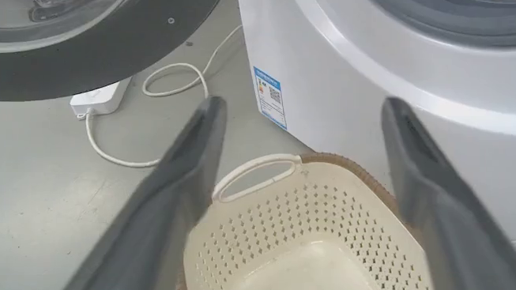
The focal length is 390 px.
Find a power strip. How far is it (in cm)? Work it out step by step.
Position in the image: (101, 100)
Edges: (73, 110), (123, 94)
Span in pixels = sqrt((123 - 73)^2 + (110 - 94)^2) = 52 px
True span ≈ 10.6 cm
Depth = focal length * true span / span in pixels = 390 * 10.6 / 52 = 79.5 cm
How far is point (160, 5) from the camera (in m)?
0.435
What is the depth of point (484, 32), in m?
0.343
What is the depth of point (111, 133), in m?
0.779
